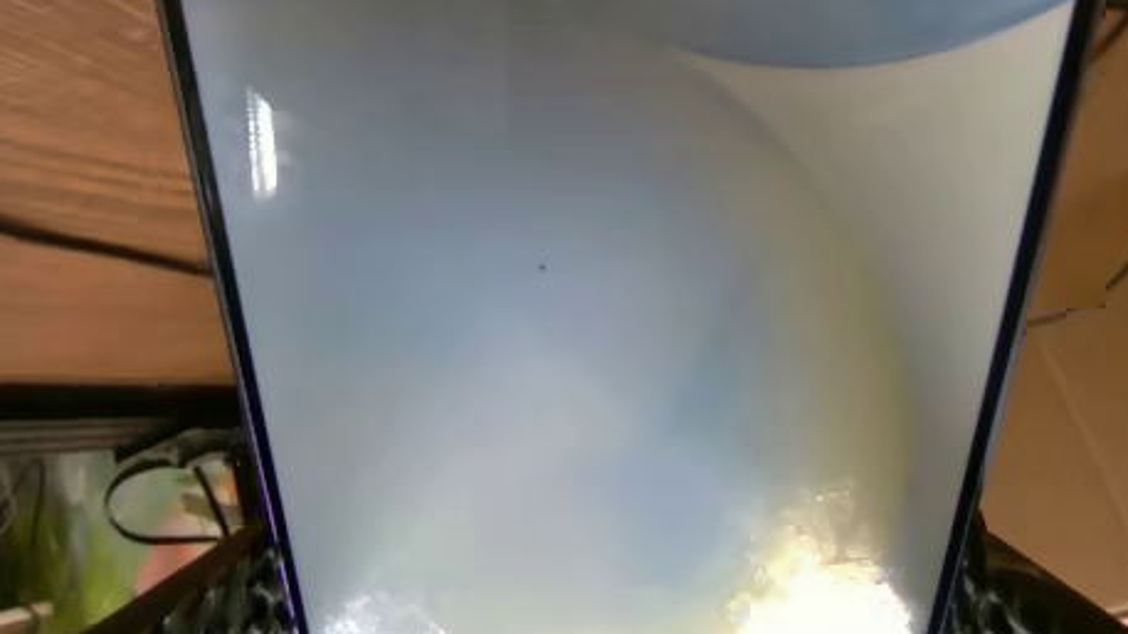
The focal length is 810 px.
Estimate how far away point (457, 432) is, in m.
0.080
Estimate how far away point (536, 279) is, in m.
0.074
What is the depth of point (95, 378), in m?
0.413
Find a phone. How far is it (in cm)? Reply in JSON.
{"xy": [628, 85], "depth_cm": 6.8}
